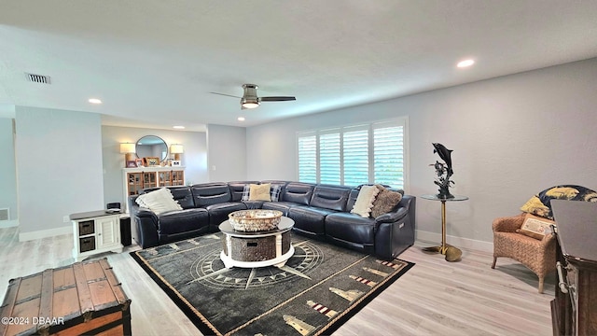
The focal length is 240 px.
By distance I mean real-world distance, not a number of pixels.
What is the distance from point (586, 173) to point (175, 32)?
15.2 ft

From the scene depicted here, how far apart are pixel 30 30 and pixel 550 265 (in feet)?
16.8

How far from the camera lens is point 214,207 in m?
4.73

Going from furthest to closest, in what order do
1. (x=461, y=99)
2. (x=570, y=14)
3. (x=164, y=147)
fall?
(x=164, y=147) → (x=461, y=99) → (x=570, y=14)

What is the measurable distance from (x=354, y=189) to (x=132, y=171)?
6.39m

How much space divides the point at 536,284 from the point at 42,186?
25.8 feet

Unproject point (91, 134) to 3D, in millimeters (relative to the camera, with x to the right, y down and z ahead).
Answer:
(-4430, -710, 5180)

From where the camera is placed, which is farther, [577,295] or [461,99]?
[461,99]

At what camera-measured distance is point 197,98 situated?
4129 mm

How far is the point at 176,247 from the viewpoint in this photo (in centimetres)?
383

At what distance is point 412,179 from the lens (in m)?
4.18

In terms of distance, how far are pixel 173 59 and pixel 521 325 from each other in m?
4.02

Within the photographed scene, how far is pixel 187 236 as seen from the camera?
14.0ft

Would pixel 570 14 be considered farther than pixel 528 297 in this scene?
No

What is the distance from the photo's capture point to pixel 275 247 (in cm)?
308

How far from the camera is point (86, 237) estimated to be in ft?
11.6

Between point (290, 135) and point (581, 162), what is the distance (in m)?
5.02

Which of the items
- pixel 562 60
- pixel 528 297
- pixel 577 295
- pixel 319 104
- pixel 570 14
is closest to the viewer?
pixel 577 295

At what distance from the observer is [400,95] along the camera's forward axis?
4176mm

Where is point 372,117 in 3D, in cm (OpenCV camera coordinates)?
(143, -98, 467)

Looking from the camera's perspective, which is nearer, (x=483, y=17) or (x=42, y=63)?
(x=483, y=17)

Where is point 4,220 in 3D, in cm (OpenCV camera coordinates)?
(-671, 120, 550)

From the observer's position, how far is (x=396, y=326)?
2.00m
